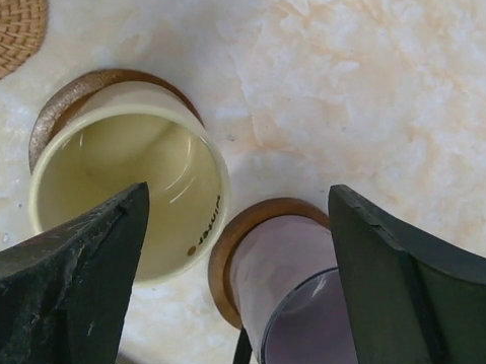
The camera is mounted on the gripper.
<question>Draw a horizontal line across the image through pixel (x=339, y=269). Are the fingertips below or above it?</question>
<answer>above</answer>
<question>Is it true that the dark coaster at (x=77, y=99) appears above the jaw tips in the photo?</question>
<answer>yes</answer>
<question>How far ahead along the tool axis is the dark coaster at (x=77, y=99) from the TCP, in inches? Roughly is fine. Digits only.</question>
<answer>3</answer>
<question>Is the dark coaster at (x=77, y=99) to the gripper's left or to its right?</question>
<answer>left</answer>
